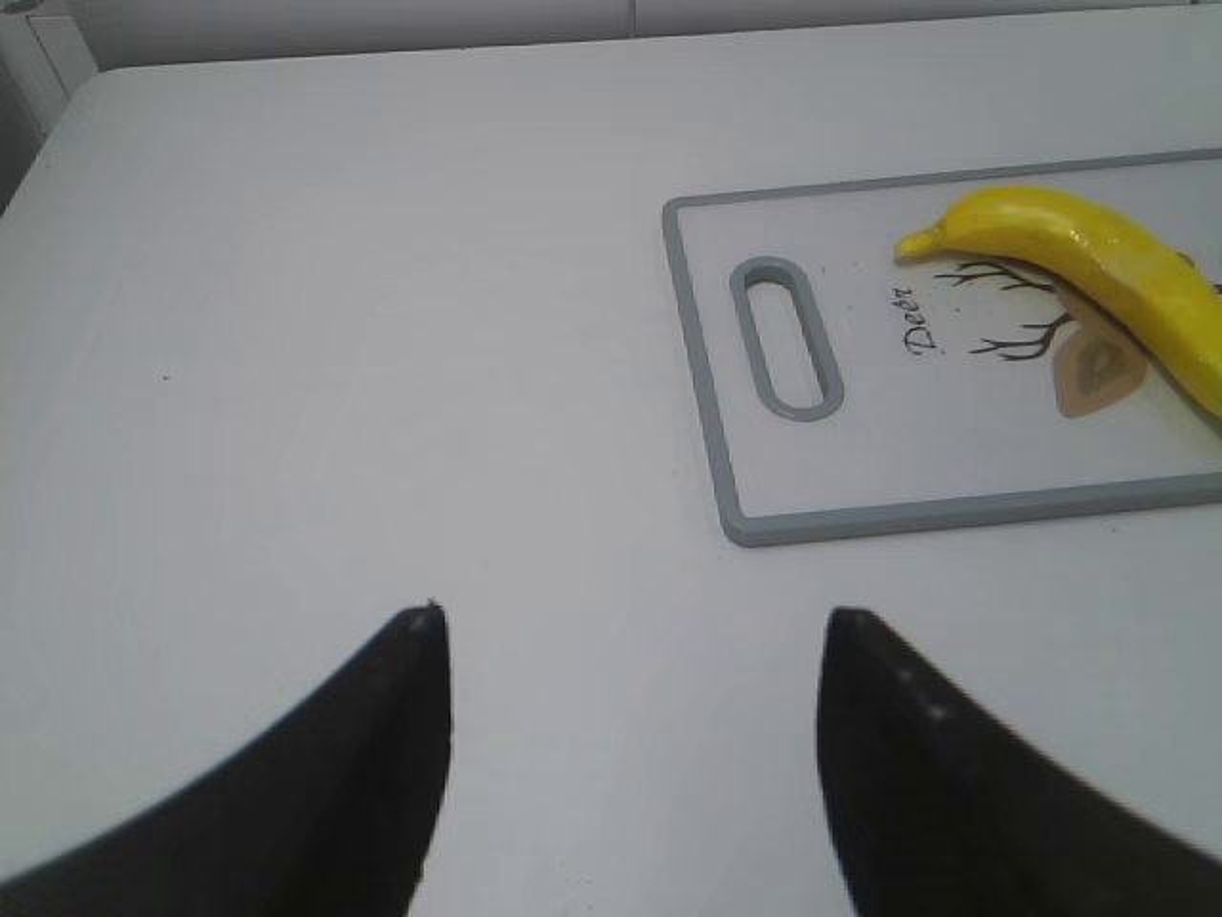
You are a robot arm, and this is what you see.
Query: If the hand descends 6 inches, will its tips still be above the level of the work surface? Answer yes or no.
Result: yes
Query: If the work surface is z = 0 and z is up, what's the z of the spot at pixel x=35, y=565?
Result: 0.0 inches
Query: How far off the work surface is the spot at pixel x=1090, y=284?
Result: 0.7 inches
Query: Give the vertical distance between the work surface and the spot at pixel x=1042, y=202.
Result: 1.4 inches
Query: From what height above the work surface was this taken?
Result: 13.1 inches
